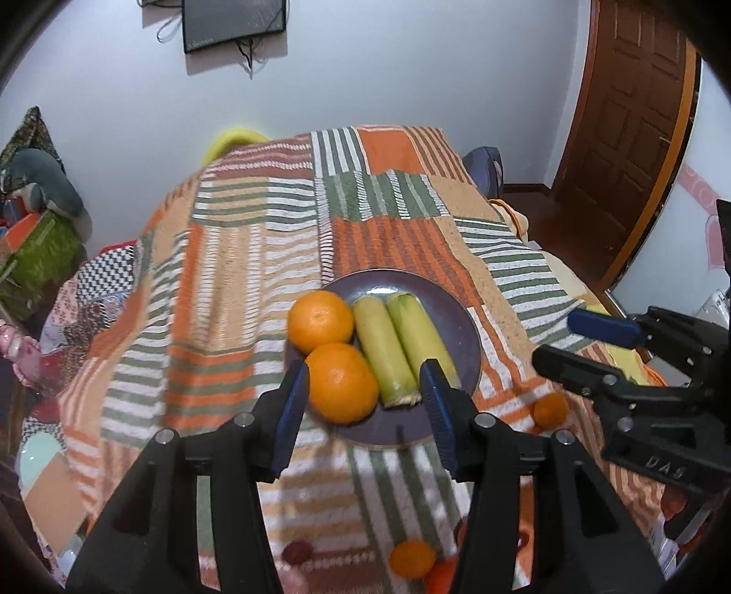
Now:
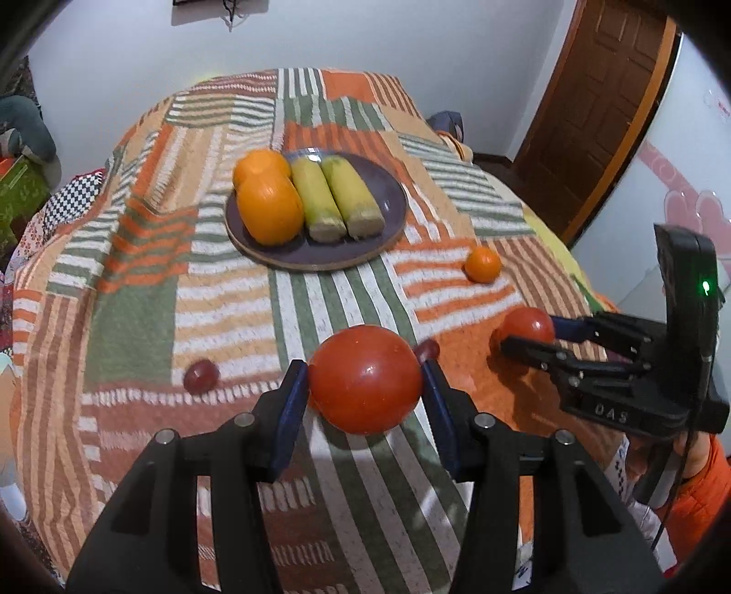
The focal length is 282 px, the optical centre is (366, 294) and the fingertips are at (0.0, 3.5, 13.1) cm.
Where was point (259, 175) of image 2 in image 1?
[324, 344]
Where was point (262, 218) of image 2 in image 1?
[335, 402]
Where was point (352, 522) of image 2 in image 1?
out of view
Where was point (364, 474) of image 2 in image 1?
out of view
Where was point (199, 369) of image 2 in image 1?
[298, 551]
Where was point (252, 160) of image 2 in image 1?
[310, 310]
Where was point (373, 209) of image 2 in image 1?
[451, 378]
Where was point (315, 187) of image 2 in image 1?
[386, 349]
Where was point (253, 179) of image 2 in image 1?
[319, 352]
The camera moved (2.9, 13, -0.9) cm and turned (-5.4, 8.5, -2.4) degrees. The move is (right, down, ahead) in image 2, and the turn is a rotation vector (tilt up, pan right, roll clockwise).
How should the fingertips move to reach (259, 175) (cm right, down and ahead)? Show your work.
Same point in image 1: (324, 344)
Lens distortion: too large to triangulate
Depth by eye ≈ 21.2 cm
Right of the camera ≈ -9.1 cm
Down from the camera ≈ -10.2 cm
From the fingertips = (right, down, depth) - fingertips = (-9.1, -10.2, 21.2) - (0.0, 3.5, 13.1) = (-9.1, -13.7, 8.1) cm
Between the fingers? no
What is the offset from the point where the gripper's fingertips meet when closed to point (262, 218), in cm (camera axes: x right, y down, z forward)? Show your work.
Same point in image 1: (335, 402)
Lens distortion: too large to triangulate
Depth by eye ≈ 20.9 cm
Right of the camera ≈ -8.4 cm
Down from the camera ≈ -6.2 cm
From the fingertips = (right, down, depth) - fingertips = (-8.4, -6.2, 20.9) - (0.0, 3.5, 13.1) = (-8.4, -9.7, 7.8) cm
Between the fingers? no
